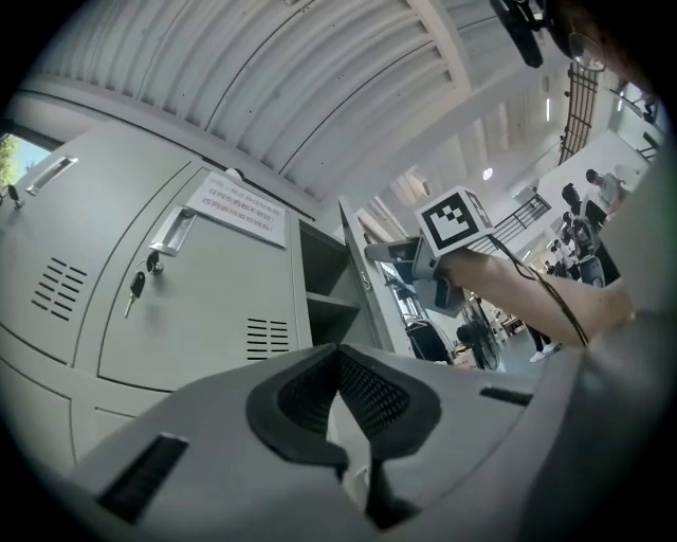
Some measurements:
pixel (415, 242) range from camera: 21 centimeters
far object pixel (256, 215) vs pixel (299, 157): pixel (299, 157)
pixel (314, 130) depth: 105 centimeters
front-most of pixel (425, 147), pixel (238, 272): pixel (238, 272)
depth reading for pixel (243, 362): 17 centimeters
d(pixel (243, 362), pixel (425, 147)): 169 centimeters
